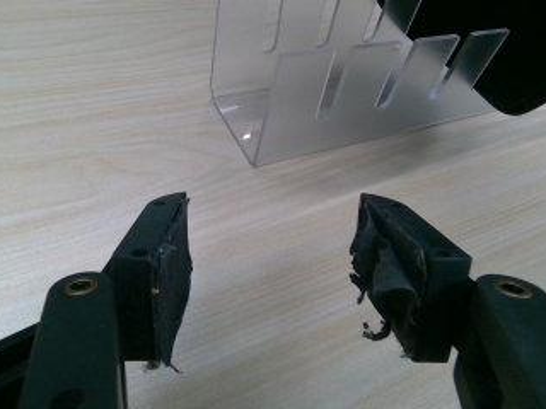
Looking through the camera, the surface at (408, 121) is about 9.3in away.
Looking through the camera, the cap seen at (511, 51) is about 8.3in away.
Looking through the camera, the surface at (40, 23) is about 9.8in away.
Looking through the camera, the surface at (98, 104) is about 8.3in away.
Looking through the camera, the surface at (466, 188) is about 9.0in away.
